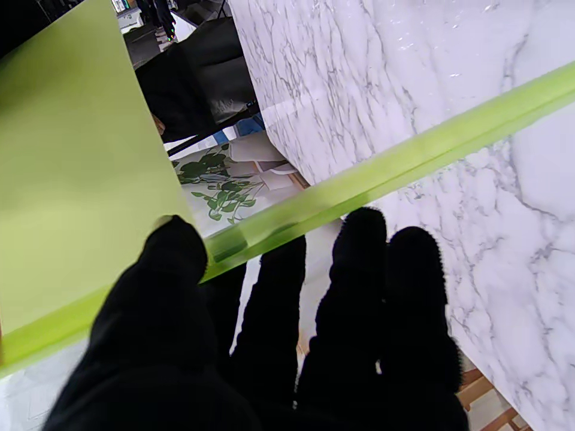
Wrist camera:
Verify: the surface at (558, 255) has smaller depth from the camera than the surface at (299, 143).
yes
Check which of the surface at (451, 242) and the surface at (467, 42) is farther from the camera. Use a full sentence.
Out of the surface at (451, 242) and the surface at (467, 42), the one further from the camera is the surface at (451, 242).
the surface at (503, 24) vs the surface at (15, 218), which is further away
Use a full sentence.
Of the surface at (503, 24) and the surface at (15, 218), the more distant from the viewpoint is the surface at (503, 24).
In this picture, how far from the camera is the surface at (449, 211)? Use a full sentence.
Relative to the camera, the surface at (449, 211) sits at a depth of 34.1 cm.
